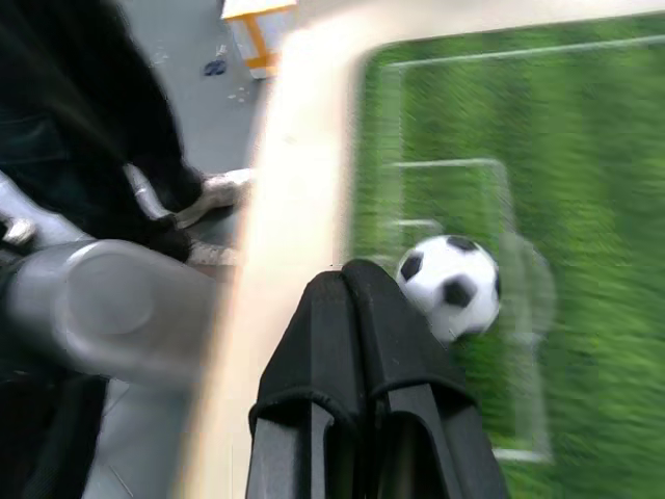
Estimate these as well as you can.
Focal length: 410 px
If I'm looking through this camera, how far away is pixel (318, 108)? 0.145 metres
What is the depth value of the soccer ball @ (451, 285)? 0.085 metres
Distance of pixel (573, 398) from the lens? 0.086 metres
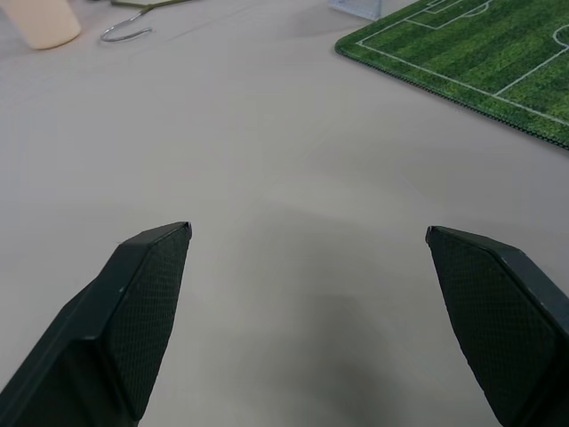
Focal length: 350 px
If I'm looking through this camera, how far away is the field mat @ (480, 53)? 0.216 metres
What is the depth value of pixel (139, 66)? 0.304 metres
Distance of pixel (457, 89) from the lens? 0.196 metres
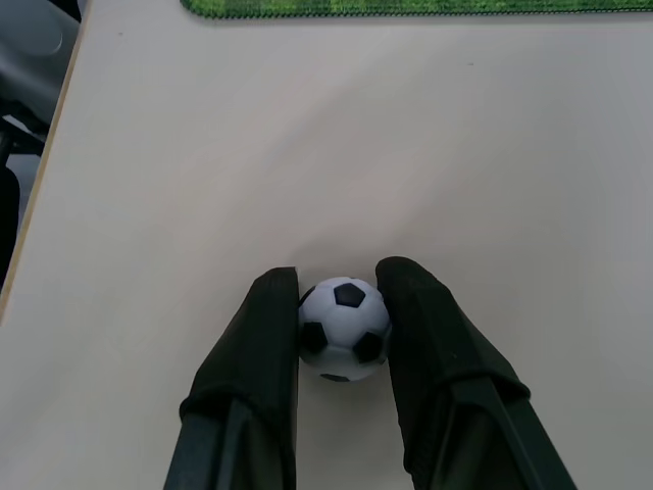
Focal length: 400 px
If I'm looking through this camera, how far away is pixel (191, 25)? 0.132 metres
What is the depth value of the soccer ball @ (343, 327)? 0.078 metres
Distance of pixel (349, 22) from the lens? 0.132 metres
